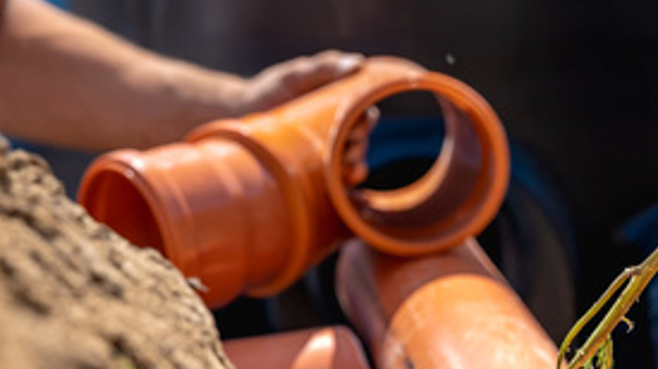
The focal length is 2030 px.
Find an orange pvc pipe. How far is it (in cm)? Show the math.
Location: (300, 188)
Edge pixels: (94, 216), (506, 149)
Size in the image = √((506 - 94)² + (216 - 149)²) = 417 px
Actual size ≈ 25.0 cm
Distance = focal length × actual size / size in the image = 2030 × 25.0 / 417 = 121.7 cm
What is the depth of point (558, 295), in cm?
141.8
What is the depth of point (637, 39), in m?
1.44
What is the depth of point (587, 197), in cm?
143.5
